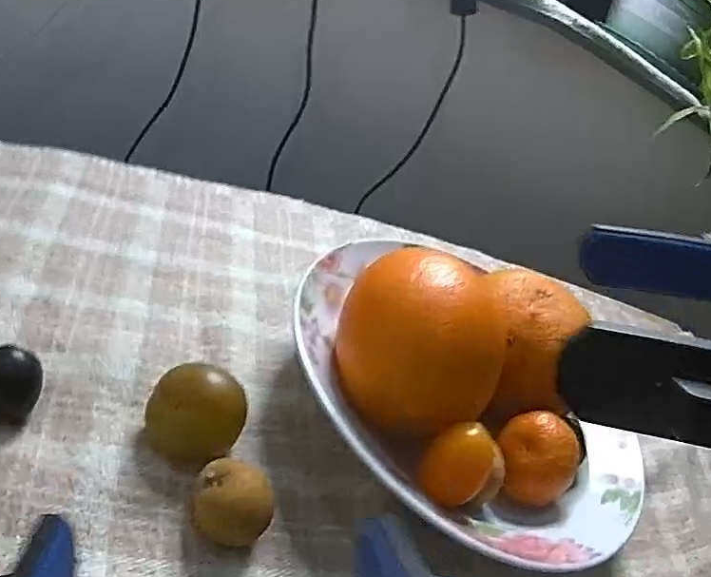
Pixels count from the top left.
Has the surface at (391, 5) got more than 1000 millimetres of space between it and the camera?
no
What is the distance between the camera and the surface at (535, 96)? Roughly is fine. Spell it out.
four hundred ninety-one millimetres
distance camera the surface at (231, 505)
Roughly is fine. Spell it out.
one hundred fifty-eight millimetres
What depth does the camera see the surface at (91, 456) at? Roughly is fine. Spell it out.
one hundred sixty-eight millimetres
Judging by depth only, is the surface at (171, 205) nearer to the viewer than the surface at (587, 340)?
no
